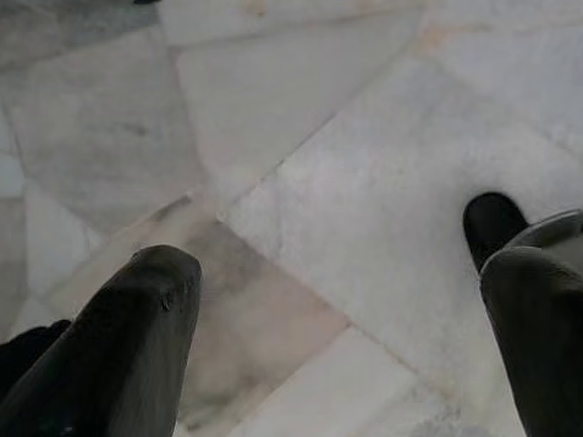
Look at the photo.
Query: Distance from the spot at (x=576, y=298) to the spot at (x=573, y=6) (mm)? Just the number.
Result: 595
Query: How far does the camera sit from the spot at (x=433, y=231) (mm)? Just the number.
Result: 602
Query: Compare the depth of the spot at (x=240, y=131) and the spot at (x=14, y=147); which is closer to the camera?
Result: spot at (x=240, y=131)
